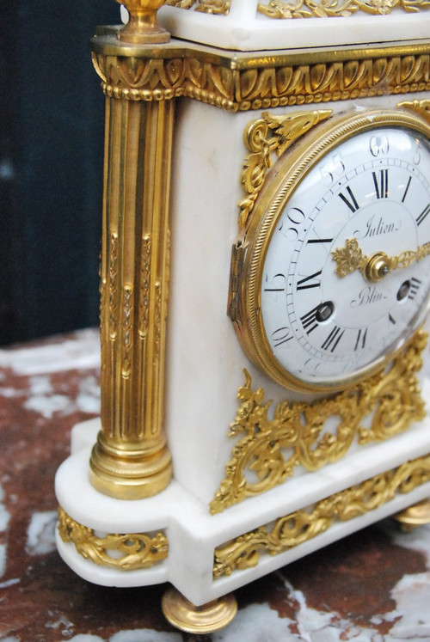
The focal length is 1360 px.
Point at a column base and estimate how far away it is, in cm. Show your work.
Pixel: (129, 470)
Edges: (89, 465), (171, 475)
Size in the image = sqrt((171 - 89)^2 + (475 - 465)^2) = 83 px
Physical size: about 3.9 cm
Distance = focal length * physical size / size in the image = 1360 * 3.9 / 83 = 63.9 cm
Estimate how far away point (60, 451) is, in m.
0.777
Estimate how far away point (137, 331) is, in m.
0.624
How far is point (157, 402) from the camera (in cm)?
64.4
